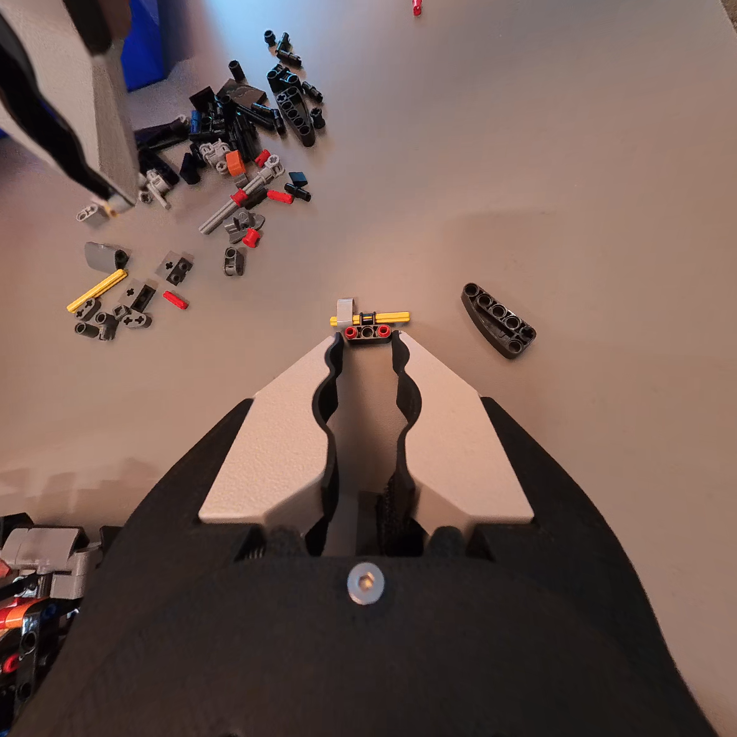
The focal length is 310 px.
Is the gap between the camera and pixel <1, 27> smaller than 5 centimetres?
No
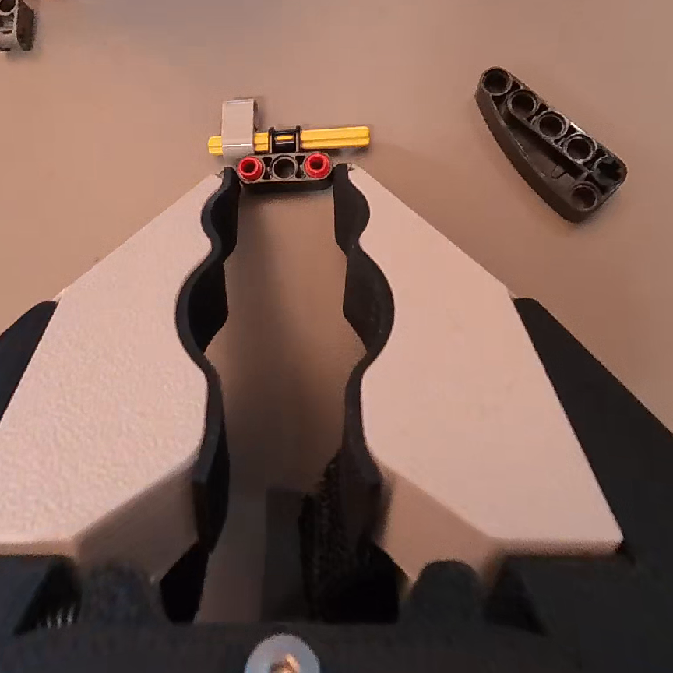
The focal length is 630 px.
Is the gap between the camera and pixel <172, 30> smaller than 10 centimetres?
No
